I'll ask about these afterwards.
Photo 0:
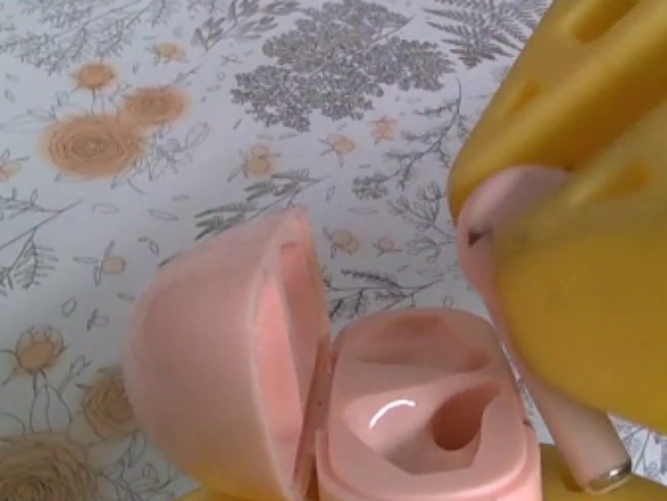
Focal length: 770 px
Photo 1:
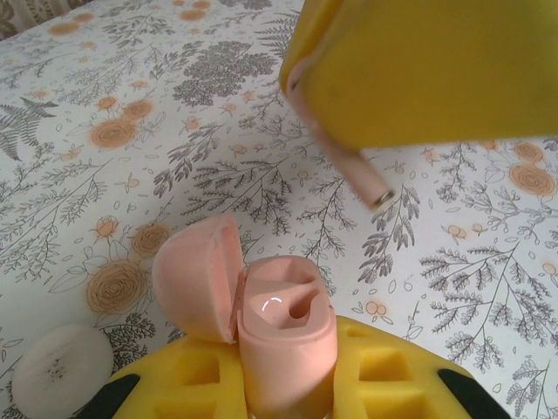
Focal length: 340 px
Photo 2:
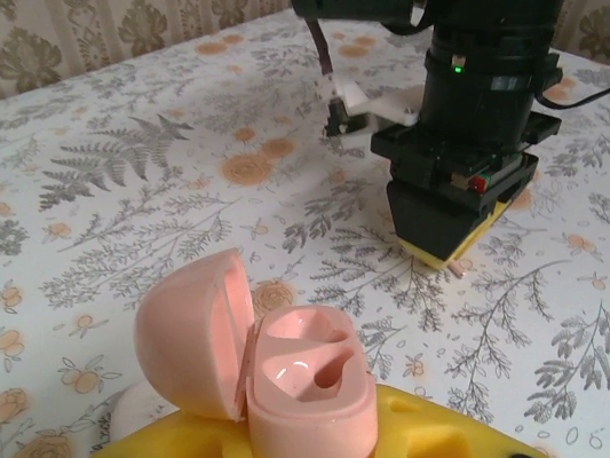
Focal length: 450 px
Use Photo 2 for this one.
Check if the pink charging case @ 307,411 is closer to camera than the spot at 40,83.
Yes
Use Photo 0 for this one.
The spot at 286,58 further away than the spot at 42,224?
Yes
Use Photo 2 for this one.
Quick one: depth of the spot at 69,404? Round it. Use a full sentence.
The spot at 69,404 is at a depth of 23 cm.
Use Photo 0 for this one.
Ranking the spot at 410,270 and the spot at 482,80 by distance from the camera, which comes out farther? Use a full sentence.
Out of the spot at 410,270 and the spot at 482,80, the one further from the camera is the spot at 482,80.
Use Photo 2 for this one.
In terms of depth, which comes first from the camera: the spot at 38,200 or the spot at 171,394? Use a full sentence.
Checking the spot at 38,200 against the spot at 171,394, the one with less depth is the spot at 171,394.
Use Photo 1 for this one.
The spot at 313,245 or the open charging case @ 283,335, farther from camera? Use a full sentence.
Of the spot at 313,245 and the open charging case @ 283,335, the camera is farther from the spot at 313,245.
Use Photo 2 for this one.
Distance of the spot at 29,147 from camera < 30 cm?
No
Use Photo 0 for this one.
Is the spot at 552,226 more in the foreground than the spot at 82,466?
Yes
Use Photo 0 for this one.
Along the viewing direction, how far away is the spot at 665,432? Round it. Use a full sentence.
The range from the camera to the spot at 665,432 is 6 cm.
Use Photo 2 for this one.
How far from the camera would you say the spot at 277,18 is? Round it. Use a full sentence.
The depth of the spot at 277,18 is 66 cm.
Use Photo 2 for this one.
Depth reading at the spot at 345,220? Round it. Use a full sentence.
As far as I can tell, the spot at 345,220 is 34 cm from the camera.
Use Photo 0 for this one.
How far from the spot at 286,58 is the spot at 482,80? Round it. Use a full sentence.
The spot at 482,80 and the spot at 286,58 are 12 cm apart.
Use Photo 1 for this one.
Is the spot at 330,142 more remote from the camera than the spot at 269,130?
No
